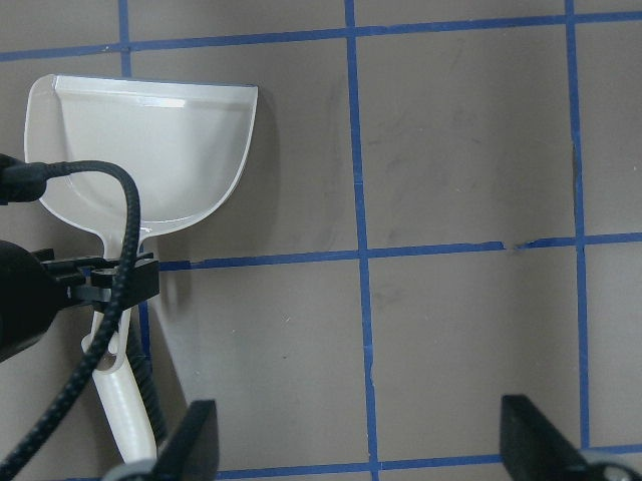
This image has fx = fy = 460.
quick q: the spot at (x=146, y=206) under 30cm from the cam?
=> No
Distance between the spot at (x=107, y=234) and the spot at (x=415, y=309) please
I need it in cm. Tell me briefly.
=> Going straight from the spot at (x=107, y=234) to the spot at (x=415, y=309) covers 33.2cm.
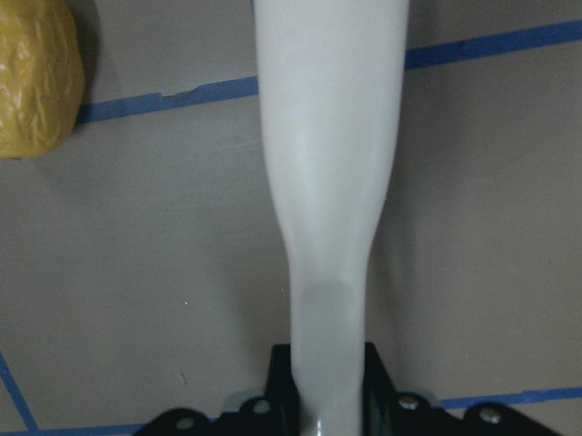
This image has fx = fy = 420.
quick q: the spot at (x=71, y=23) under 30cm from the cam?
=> Yes
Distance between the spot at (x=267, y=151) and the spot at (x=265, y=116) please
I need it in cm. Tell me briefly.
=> Going straight from the spot at (x=267, y=151) to the spot at (x=265, y=116) covers 1.1cm.
